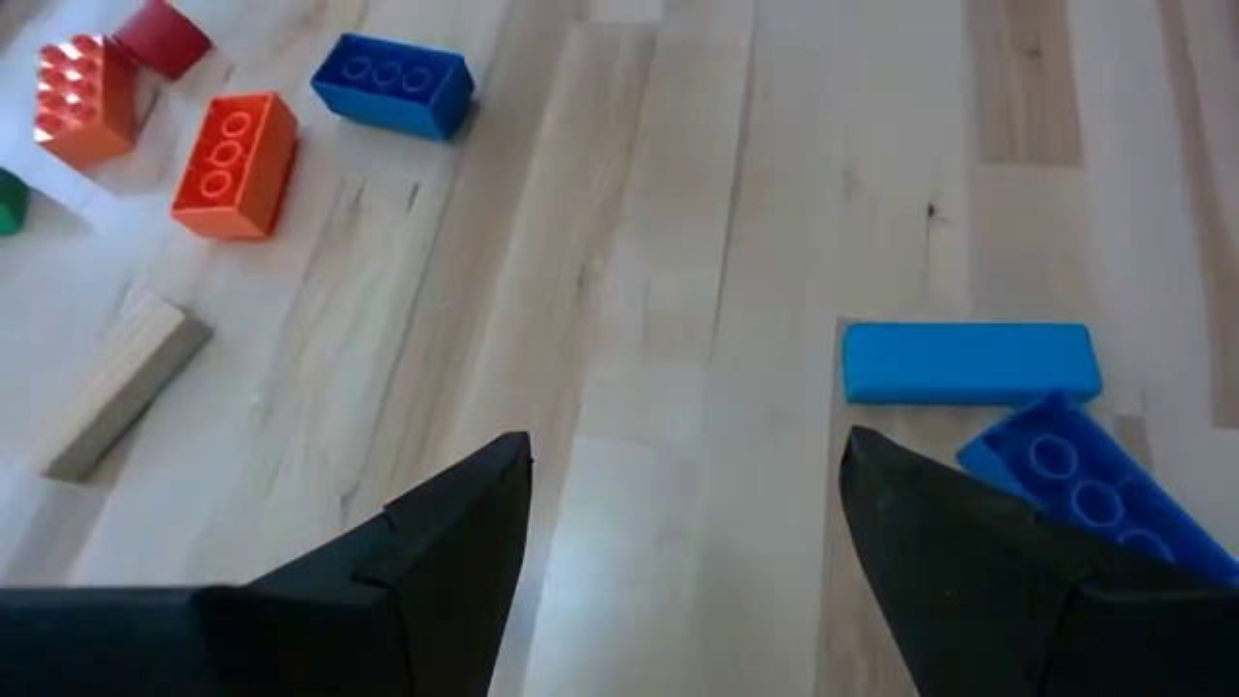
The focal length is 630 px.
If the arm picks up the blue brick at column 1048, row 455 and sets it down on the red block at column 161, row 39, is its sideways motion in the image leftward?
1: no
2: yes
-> 2
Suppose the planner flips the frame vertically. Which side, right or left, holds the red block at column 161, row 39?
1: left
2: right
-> 1
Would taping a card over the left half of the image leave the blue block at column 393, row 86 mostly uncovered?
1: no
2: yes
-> 1
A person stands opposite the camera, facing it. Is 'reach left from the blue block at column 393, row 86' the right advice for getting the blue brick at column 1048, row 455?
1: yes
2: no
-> 1
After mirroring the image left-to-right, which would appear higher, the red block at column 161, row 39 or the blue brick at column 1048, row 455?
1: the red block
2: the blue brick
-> 1
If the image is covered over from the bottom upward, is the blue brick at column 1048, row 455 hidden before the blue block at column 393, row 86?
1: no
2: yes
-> 2
